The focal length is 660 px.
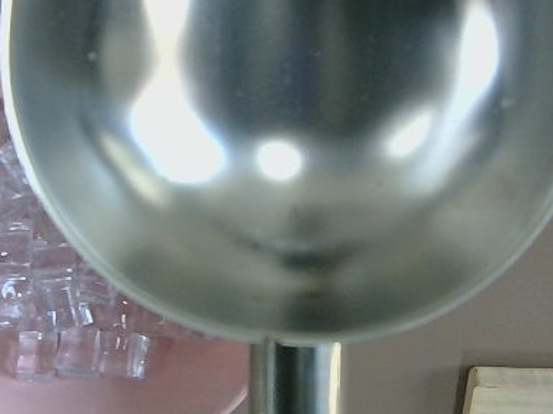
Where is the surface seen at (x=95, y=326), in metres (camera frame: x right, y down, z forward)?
(-0.098, 0.064, 0.349)

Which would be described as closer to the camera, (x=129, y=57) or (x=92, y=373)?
(x=129, y=57)

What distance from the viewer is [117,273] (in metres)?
0.108

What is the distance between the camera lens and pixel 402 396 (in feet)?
1.384

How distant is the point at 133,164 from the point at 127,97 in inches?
0.49

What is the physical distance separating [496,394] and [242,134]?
324 mm

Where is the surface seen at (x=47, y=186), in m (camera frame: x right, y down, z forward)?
(-0.038, -0.003, 0.107)

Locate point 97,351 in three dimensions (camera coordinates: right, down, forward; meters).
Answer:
(-0.097, 0.079, 0.353)

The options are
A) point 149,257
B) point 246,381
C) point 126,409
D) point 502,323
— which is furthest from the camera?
point 502,323

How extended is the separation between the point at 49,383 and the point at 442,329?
224mm

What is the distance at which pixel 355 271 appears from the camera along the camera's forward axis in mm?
116

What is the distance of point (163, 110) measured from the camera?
120 millimetres

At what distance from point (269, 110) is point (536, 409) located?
340 millimetres

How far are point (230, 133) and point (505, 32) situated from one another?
0.052m

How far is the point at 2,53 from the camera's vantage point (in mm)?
108

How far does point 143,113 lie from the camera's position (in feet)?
0.391

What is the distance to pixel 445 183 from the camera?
0.118 meters

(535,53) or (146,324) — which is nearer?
(535,53)

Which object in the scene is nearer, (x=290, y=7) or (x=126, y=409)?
(x=290, y=7)

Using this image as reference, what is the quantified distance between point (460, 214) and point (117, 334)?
27.3cm

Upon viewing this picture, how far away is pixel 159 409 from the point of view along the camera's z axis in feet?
1.112

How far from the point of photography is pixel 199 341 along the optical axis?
0.350m

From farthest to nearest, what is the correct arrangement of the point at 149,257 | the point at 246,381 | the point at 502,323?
the point at 502,323
the point at 246,381
the point at 149,257
